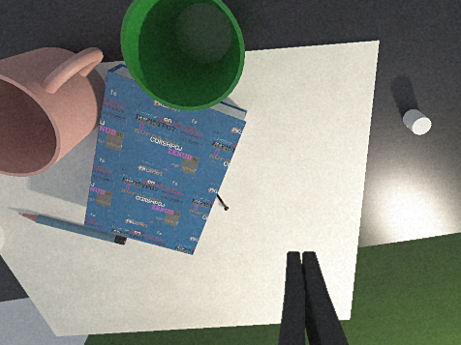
After going 49 centimetres forward, am I still short of the pen at (76, 228)? True or false? Answer: False.
For the next grasp on the book at (158, 165), shift left or shift right? Answer: Left.
Approach-axis distance from fingertips to the cap at (416, 122), please. No need to be exact. Don't use digits. Answer: Twenty centimetres.
how much the gripper must go left-right, up-down and front-back for touching the cup at (182, 45)? No need to be exact. Don't use digits. Answer: Left by nine centimetres, up by five centimetres, forward by twenty-one centimetres.
fingertips to the mug at (15, 117) under 57 centimetres? True or false? Answer: True.
